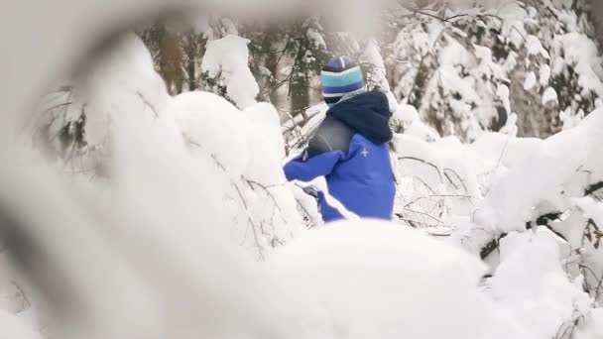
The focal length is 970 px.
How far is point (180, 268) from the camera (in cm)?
198.3
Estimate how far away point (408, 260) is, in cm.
220.4
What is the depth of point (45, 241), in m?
1.955
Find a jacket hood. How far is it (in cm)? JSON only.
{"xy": [365, 115], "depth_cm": 420.6}
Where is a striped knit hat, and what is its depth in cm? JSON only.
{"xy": [340, 79], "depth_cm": 428.9}
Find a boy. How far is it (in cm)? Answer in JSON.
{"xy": [349, 146], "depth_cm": 419.7}
